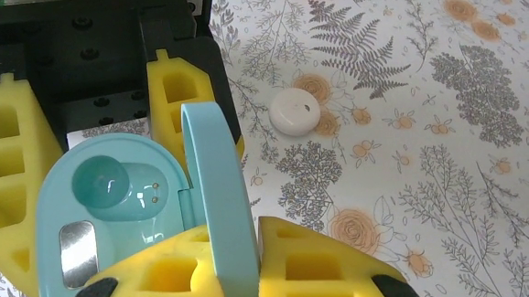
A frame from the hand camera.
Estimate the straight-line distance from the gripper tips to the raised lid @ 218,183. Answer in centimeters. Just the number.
3.3

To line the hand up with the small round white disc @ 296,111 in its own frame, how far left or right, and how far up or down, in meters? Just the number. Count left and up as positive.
(-0.055, -0.081)

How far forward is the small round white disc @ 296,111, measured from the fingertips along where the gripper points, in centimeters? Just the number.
23.3

